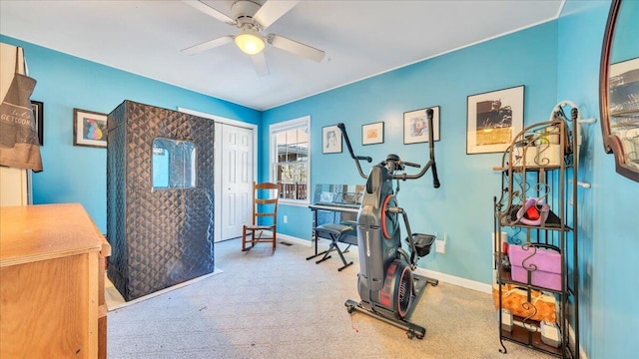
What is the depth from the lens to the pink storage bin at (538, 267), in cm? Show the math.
Edge pixels: (510, 267), (562, 267)
True size across the line of sight ≈ 32.8 cm
Size in pixels = 562 - 510 = 52 px
Focal length ≈ 240 px
Depth = focal length × true size / size in pixels = 240 × 32.8 / 52 = 151.4 cm
